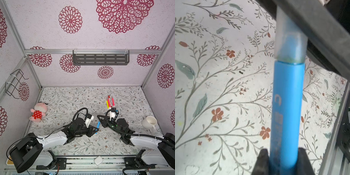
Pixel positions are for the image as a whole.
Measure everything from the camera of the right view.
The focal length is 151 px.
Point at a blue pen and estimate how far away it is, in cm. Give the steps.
Pixel: (285, 123)
Edge pixels: (272, 106), (301, 108)
Apparent size = sqrt((301 - 272)^2 + (108 - 106)^2) = 29 px
Actual size: about 1.3 cm
Depth = focal length * actual size / apparent size = 151 * 1.3 / 29 = 6.8 cm
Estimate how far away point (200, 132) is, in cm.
17.3
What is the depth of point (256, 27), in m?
0.298
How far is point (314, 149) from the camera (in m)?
0.278
